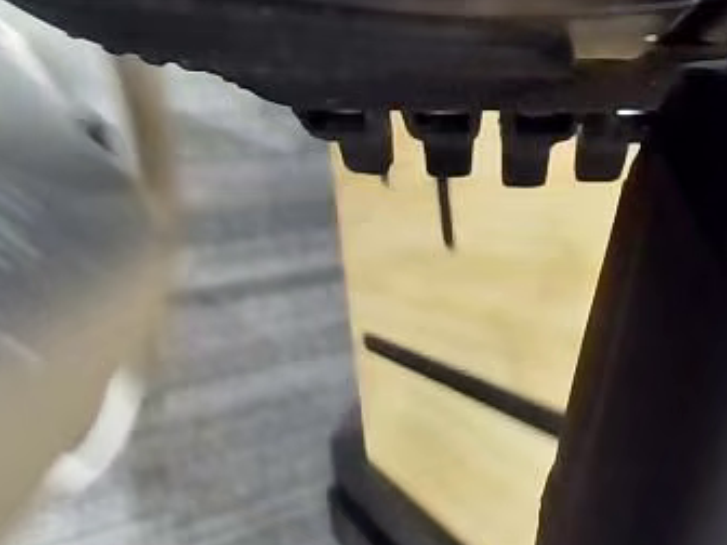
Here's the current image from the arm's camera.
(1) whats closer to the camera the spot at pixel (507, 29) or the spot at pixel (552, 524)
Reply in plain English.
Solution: Closer: the spot at pixel (507, 29)
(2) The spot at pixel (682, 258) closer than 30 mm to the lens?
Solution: No
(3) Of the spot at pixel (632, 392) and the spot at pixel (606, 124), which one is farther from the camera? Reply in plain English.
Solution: The spot at pixel (606, 124) lies farther out.
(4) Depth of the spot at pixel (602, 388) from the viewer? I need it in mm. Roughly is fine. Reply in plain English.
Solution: I'd say 71 mm.
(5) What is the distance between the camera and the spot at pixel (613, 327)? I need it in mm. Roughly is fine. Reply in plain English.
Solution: It's 70 mm away.
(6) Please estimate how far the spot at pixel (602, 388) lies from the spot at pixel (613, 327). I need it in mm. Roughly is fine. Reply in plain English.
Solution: approx 7 mm
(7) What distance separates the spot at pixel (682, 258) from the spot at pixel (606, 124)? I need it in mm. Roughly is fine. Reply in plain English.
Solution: Around 40 mm.
